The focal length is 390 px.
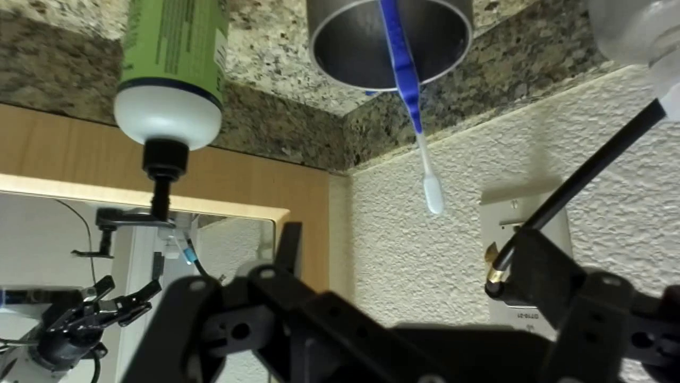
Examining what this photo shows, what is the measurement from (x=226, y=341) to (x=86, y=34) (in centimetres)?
36.1

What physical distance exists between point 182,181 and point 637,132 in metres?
0.351

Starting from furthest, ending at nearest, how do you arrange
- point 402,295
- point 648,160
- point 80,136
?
point 402,295, point 80,136, point 648,160

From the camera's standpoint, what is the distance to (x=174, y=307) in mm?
98

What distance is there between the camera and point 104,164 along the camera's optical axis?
34.1cm

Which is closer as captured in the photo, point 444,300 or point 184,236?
point 444,300

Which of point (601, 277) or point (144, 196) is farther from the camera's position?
point (144, 196)

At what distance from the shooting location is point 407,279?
0.415 metres

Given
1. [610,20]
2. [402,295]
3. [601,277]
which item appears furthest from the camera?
[402,295]

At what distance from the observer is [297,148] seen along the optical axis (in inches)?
18.32

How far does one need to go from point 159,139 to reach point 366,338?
217 millimetres

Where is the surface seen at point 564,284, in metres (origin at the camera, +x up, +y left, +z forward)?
(-0.029, -0.073, 0.127)

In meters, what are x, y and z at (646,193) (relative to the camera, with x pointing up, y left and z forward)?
(0.000, -0.201, 0.256)

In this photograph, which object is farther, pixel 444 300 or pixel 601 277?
pixel 444 300

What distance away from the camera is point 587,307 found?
9.5 cm

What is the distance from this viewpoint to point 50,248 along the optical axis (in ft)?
5.447

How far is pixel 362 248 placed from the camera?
476mm

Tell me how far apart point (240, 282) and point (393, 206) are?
339 millimetres

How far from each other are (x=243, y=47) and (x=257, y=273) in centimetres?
31.1

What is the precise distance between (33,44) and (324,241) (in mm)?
330

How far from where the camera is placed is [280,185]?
0.442 m

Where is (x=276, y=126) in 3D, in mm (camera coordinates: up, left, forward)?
(78, 74, 454)

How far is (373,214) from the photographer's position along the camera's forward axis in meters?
0.468
